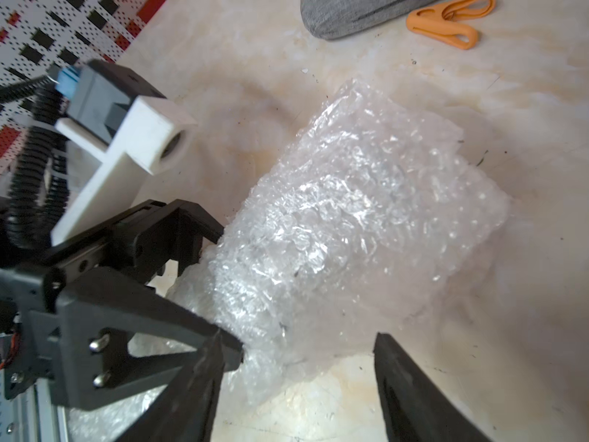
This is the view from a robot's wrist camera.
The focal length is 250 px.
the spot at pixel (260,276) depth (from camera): 11.8 centimeters.
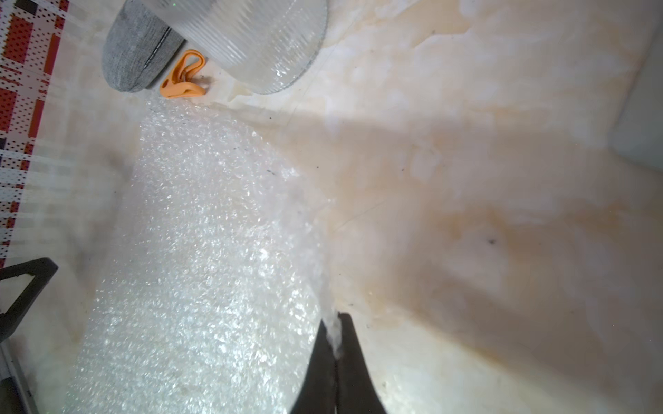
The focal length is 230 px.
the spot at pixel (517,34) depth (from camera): 11.7 centimeters.
